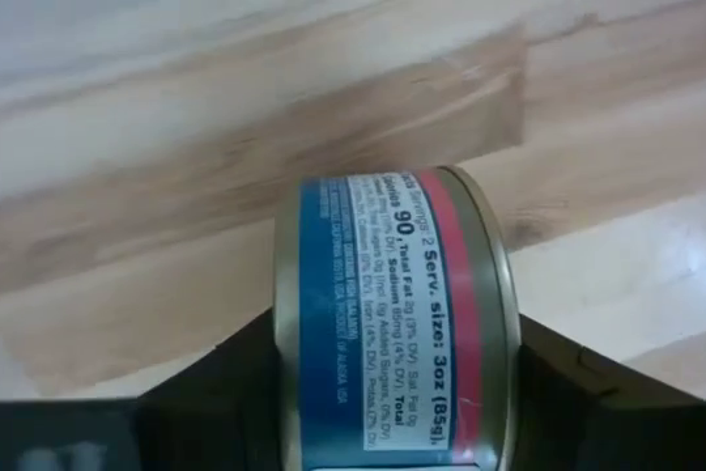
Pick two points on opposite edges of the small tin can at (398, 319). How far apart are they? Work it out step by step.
True size: about 4.4 cm
Opposite edges: (276, 319), (518, 319)
Apparent size = 518 - 276 = 242 px
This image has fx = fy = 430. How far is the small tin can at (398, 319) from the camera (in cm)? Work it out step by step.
Distance = focal length * true size / apparent size = 430 * 4.4 / 242 = 7.8 cm
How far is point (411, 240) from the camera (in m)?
0.080
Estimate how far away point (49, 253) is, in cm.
13.1
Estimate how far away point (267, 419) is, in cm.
7.0
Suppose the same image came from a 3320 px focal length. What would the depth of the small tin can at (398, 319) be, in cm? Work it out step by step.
Distance = focal length * true size / apparent size = 3320 * 4.4 / 242 = 60.4 cm
